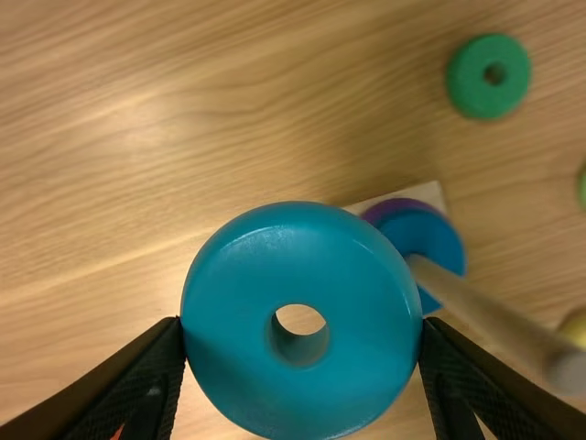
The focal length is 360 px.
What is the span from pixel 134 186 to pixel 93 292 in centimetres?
8.9

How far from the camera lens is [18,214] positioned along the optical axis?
0.27 meters

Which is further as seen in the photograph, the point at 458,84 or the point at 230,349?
the point at 458,84

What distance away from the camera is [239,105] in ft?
0.87

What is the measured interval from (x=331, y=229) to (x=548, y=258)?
0.27m

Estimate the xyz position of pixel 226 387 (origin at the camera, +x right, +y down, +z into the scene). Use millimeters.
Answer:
(-17, 40, 85)

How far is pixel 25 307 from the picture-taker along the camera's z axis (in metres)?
0.28

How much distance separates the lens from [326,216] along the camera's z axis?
80 mm

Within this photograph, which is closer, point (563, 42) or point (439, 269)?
point (439, 269)

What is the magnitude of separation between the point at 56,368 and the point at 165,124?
21.0 centimetres

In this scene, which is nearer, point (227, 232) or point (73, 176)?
point (227, 232)

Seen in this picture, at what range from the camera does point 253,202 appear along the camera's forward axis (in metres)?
0.27

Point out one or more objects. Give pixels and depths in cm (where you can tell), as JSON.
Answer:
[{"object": "light blue ring", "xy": [247, 275]}, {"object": "orange ring", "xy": [117, 431]}, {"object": "peg", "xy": [485, 306], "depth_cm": 13.4}]

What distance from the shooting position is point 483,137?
0.27m

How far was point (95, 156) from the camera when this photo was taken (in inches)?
10.50

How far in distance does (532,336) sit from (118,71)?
11.49 inches

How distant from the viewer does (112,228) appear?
10.68 inches

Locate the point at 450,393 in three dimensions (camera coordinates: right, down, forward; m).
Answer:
(0.029, 0.033, 0.067)
